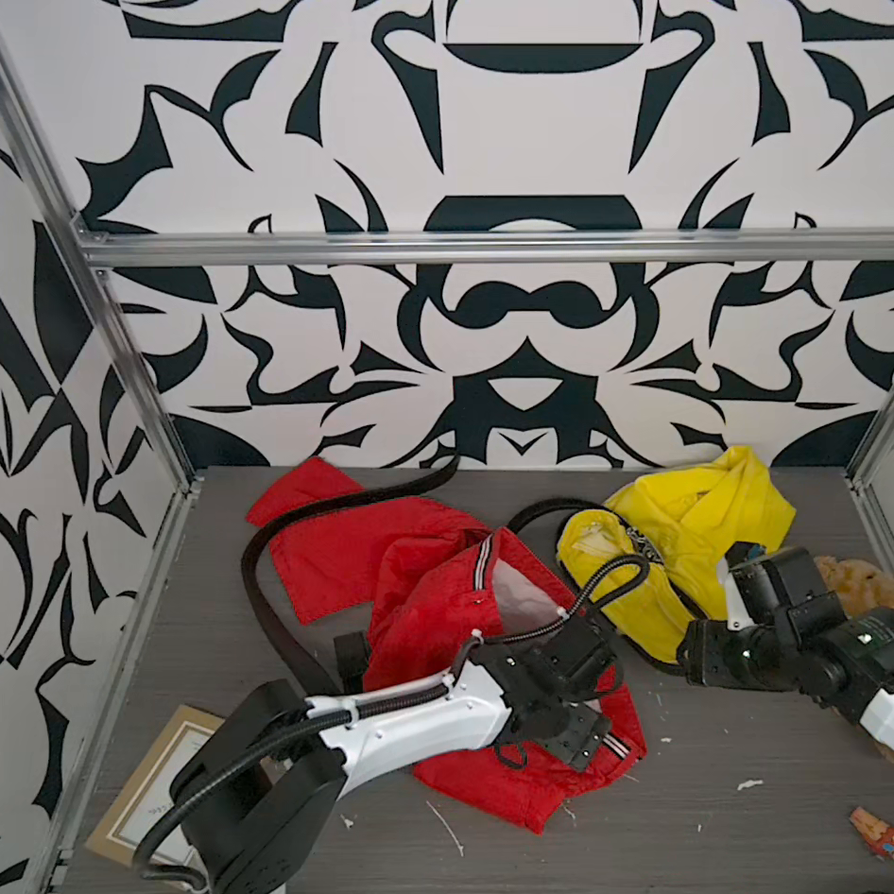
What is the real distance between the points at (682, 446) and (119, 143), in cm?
91.6
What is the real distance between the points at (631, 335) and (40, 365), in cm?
79.5
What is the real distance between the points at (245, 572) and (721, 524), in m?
0.71
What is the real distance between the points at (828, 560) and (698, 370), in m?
0.35
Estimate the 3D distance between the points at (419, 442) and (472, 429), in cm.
9.5
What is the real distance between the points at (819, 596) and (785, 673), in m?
0.07
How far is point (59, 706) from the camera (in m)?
0.92
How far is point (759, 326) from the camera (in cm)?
106.2
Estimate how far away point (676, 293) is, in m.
1.02
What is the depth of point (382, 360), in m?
1.10
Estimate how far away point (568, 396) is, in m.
1.15
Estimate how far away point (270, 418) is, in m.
1.18
